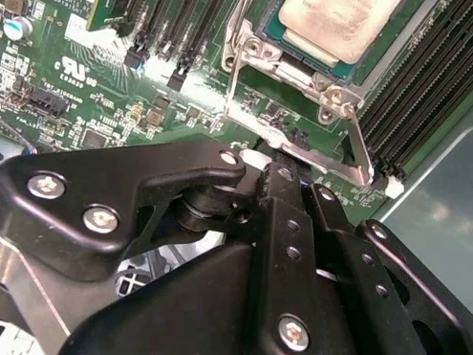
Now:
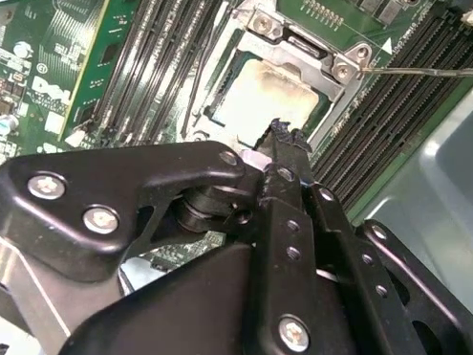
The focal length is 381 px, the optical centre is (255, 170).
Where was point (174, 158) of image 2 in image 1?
on the gripper
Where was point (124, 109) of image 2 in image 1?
[164, 6]
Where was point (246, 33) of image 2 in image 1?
out of view
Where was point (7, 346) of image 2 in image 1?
hidden
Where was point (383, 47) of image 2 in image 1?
out of view
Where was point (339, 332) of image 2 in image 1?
on the gripper
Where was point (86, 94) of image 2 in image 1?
out of view
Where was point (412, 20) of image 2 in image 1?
out of view
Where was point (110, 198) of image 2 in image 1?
on the gripper
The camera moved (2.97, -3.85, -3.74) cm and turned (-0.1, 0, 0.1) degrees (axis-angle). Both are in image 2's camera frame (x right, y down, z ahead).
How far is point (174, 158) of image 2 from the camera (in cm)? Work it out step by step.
Match in image 1: it moves with the camera, so can't triangulate
Depth: about 9.9 cm
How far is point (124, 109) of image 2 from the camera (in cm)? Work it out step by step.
Match in image 1: (164, 6)
Lens distortion: small
Without the rotation = (164, 6) rotated by (0.1, 0, -0.1) degrees = (164, 5)
Shift in y = 5 - 109 = -104 px
Pixels from centre = 5 - 170 = -165 px
Depth = (focal length * move down - pixels from centre * move ahead) / shift = (381 * (-3.85) - (-165) * (-3.74)) / (-104) = (-1466.85 - 617.1) / (-104) = -2083.95 / (-104) = 20.0 cm
